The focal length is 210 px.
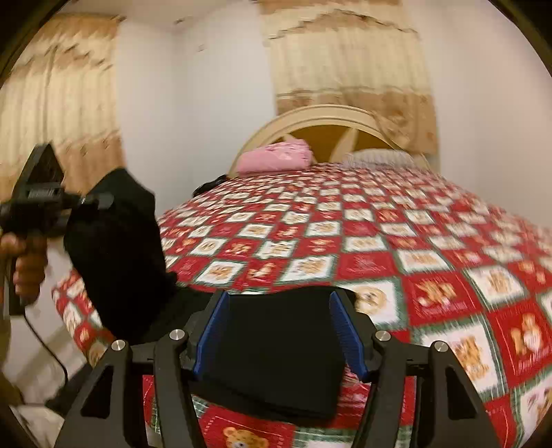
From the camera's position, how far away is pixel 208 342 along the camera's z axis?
74 mm

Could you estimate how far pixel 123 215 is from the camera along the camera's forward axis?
196 millimetres

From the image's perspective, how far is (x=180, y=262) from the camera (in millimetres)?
467

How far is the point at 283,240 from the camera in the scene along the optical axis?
0.495 meters

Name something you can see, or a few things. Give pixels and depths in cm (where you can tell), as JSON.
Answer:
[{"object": "pink pillow", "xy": [276, 159], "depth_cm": 152.6}, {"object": "cream headboard", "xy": [327, 118], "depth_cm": 159.9}, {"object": "bed", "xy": [414, 241], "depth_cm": 36.1}, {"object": "pants", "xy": [117, 241]}]

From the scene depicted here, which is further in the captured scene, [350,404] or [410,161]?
[410,161]

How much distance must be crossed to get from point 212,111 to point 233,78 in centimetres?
43.6

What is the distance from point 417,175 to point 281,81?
4.755ft

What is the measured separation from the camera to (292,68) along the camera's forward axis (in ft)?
4.889

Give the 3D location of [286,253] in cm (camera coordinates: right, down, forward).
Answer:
(1.8, 3.3, 43.5)

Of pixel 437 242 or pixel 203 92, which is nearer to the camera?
pixel 437 242

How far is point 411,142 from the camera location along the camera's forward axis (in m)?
1.409

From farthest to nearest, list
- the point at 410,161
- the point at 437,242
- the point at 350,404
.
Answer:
1. the point at 410,161
2. the point at 437,242
3. the point at 350,404

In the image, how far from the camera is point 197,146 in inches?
83.54

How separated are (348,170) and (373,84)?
980mm

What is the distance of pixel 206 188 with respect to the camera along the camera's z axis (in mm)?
1850

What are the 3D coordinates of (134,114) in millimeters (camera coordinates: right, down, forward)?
(-1321, -1127, 1384)

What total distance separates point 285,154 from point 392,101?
109.4 cm
